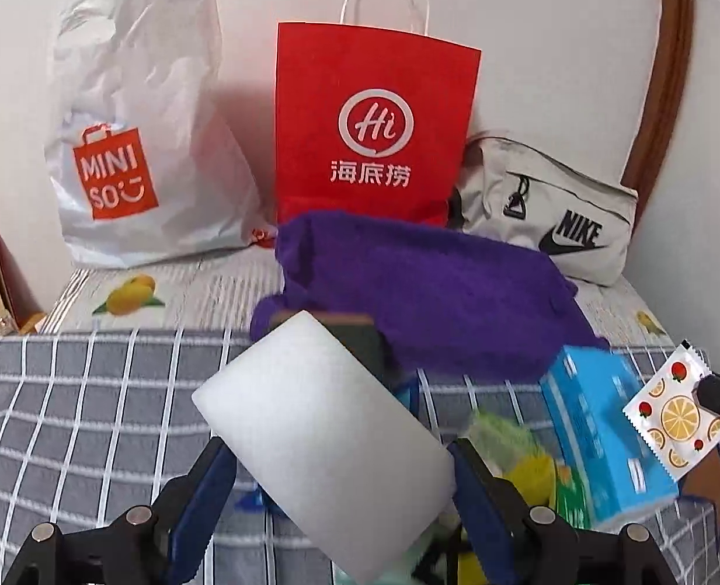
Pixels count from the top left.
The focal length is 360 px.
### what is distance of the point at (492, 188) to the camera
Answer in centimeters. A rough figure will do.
47 centimeters

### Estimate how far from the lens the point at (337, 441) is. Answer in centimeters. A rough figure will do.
10 centimeters

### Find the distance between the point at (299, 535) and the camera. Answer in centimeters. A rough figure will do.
19 centimeters

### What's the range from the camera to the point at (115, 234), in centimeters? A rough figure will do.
33 centimeters

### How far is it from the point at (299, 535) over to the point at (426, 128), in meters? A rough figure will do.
0.42 meters

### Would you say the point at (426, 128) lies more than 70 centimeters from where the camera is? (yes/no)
no

